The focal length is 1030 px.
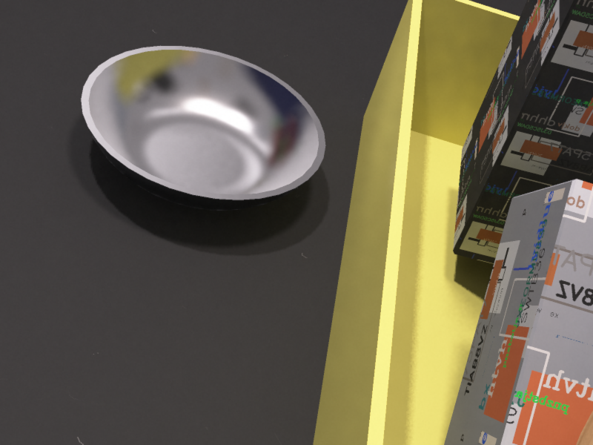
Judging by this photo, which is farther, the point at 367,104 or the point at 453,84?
the point at 367,104

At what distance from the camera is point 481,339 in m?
0.341

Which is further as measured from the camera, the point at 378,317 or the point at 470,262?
the point at 470,262

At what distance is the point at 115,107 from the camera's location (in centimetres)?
43.9

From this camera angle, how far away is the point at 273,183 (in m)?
0.435

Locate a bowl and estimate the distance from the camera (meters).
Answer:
[201,127], 0.459 meters

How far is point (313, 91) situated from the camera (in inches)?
20.18

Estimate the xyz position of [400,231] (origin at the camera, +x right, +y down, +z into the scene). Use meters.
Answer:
(0.033, 0.003, 0.326)

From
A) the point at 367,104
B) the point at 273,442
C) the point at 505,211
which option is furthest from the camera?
the point at 367,104

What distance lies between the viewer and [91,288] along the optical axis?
37.6 cm

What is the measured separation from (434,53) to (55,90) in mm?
172

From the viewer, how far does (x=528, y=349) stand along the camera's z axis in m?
0.292

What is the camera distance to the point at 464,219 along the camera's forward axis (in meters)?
0.412

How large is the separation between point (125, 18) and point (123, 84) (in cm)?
8.3

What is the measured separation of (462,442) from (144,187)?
15.6cm

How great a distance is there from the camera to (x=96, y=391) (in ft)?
1.123

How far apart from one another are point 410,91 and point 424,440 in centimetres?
12.9

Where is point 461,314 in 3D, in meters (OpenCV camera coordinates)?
(0.066, 0.037, 0.415)
